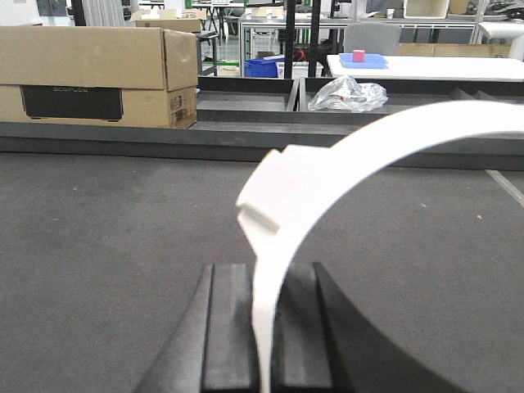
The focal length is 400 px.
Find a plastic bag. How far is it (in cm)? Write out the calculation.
Position in the image: (348, 93)
Endpoints: (317, 93), (386, 94)
Span in the image = sqrt((386 - 317)^2 + (94 - 93)^2) = 69 px
True span ≈ 25.9 cm
Depth = focal length * true span / span in the image = 400 * 25.9 / 69 = 150.1 cm
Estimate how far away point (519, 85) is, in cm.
171.7
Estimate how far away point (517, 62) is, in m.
2.186
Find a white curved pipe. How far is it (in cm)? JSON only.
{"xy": [368, 147], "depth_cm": 8.9}
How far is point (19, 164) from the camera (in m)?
0.931
